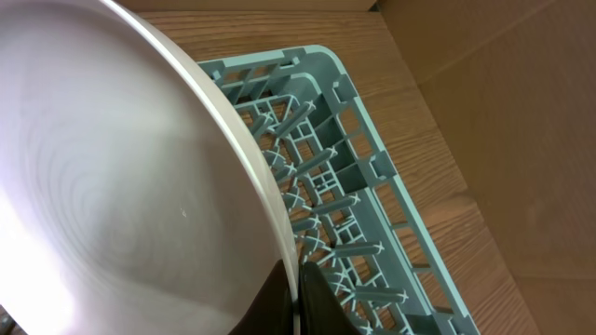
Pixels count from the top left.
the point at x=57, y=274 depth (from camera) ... 14.2 cm
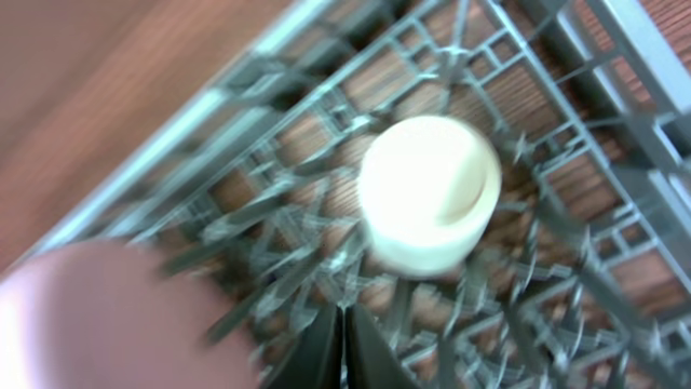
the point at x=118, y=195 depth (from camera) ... 21.0 cm
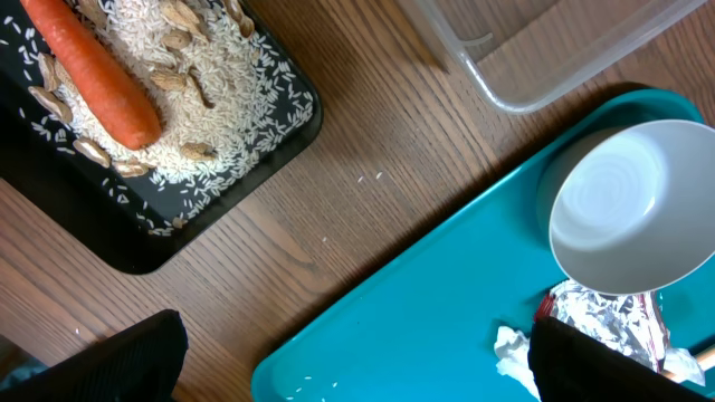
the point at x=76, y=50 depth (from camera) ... 20.9 cm
